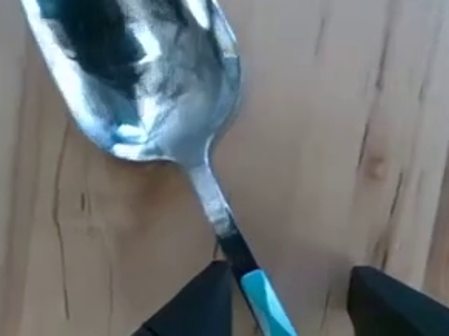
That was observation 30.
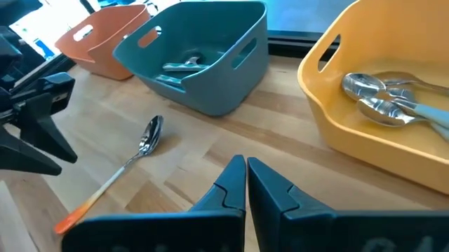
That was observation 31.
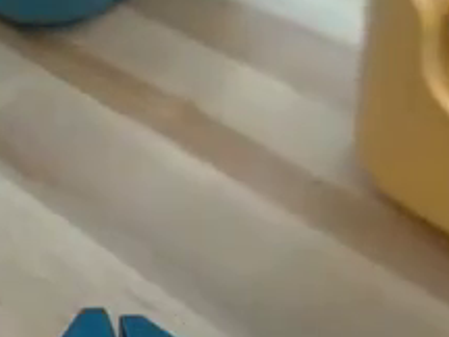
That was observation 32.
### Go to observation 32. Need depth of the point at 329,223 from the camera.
Roughly 20.7 centimetres

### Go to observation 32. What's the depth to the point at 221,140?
Roughly 22.5 centimetres

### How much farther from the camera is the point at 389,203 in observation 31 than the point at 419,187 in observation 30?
7.4 centimetres

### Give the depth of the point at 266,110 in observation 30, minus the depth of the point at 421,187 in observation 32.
-10.3 centimetres

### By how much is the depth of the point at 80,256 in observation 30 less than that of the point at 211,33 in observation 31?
26.6 centimetres

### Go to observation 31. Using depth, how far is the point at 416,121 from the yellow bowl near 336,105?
Roughly 6.7 centimetres

